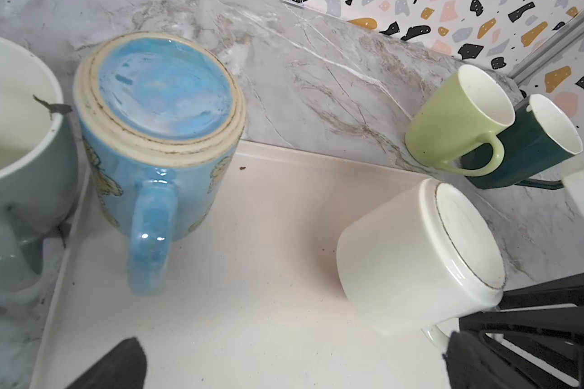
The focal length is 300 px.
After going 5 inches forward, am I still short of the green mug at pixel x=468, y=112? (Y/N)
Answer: Y
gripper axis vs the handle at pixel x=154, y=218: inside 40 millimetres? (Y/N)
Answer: N
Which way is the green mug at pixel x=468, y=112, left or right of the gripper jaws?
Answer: Should be right.
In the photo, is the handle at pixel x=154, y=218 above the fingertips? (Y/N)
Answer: Y.
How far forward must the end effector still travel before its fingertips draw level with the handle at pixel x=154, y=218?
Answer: Around 5.9 centimetres to go.
